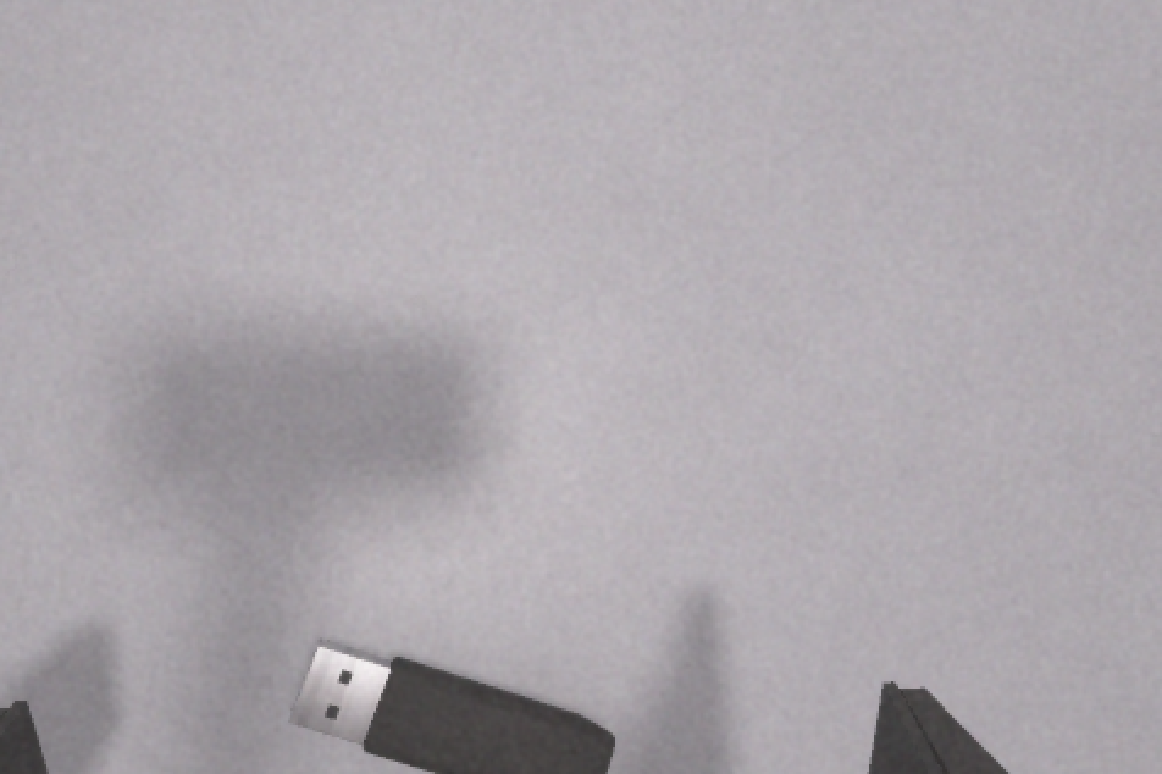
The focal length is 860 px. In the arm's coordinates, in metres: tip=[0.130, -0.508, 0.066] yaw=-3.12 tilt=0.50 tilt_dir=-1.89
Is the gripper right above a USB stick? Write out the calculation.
USB stick: pixel (452, 726)
Where the gripper would land: (438, 649)
Gap right in the image ≈ 0.002 m
Gap up in the image ≈ -0.010 m
Image right, in the arm's axes = (cos(yaw), sin(yaw)) = (cos(-3.12), sin(-3.12)) = (-1.000, -0.022)
Image up, in the arm's axes = (-sin(yaw), cos(yaw)) = (0.022, -1.000)
Move = gap right * image right + gap up * image up = 0.002 * (-1.000, -0.022) + (-0.010) * (0.022, -1.000) = (-0.002, 0.010) m
Goal = tip + move = (0.130, -0.508) + (-0.002, 0.010) = (0.128, -0.498) m
Distance to move = sqrt((-0.002)^2 + 0.010^2) = 0.010 m
Lined up (within 0.02 m)? 0.010 < 0.02, so yes
